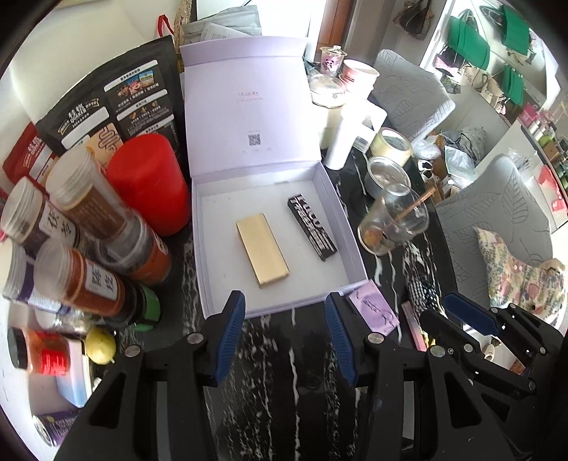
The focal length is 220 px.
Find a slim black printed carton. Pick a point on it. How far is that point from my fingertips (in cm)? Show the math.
Where the fingertips would meet: pixel (282, 296), depth: about 13.1 cm
Slim black printed carton: pixel (311, 227), depth: about 34.6 cm
Ahead = object depth - fingertip depth = 34.6 - 13.1 = 21.5 cm
Right of the fingertips: about 4.6 cm
Down from the fingertips: about -5.5 cm
Total distance = sqrt(ahead^2 + right^2 + down^2) = sqrt(21.5^2 + 4.6^2 + (-5.5)^2) = 22.7 cm
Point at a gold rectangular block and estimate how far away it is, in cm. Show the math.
Location: (262, 254)
Edge pixels: (247, 255), (277, 243)
Size in the image = sqrt((277 - 247)^2 + (255 - 243)^2) = 32 px
True size: about 4.5 cm
Distance = focal length * true size / size in the image = 220 * 4.5 / 32 = 30.9 cm
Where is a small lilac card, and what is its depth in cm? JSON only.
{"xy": [373, 310], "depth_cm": 30.4}
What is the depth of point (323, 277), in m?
0.33
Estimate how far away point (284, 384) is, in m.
0.26
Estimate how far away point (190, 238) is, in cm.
34.2
